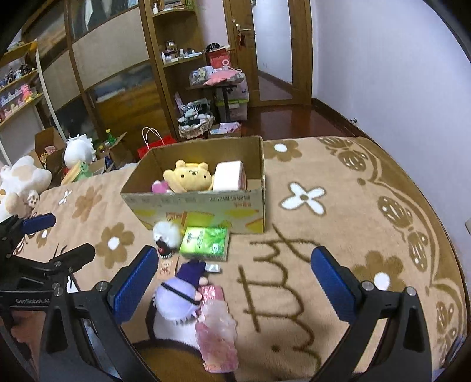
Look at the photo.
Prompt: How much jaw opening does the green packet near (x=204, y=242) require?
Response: About 76 mm.

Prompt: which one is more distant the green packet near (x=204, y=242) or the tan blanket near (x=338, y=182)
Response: The tan blanket.

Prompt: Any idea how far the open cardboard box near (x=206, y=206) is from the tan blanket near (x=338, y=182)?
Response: About 290 mm.

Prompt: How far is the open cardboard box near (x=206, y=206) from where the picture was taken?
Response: About 262 mm.

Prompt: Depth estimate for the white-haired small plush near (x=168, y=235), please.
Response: About 291 mm.

